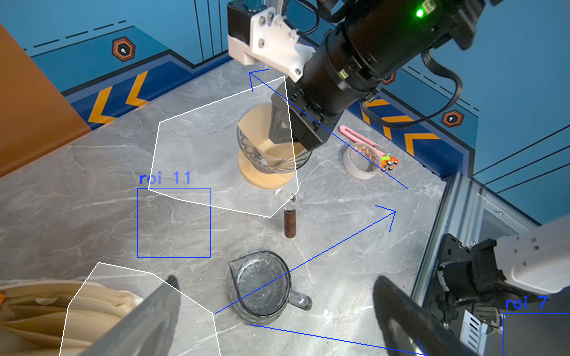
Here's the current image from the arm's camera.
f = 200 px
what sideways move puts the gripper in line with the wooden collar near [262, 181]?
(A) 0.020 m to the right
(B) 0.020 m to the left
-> (B)
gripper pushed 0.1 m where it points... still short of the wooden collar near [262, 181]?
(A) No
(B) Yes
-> (B)
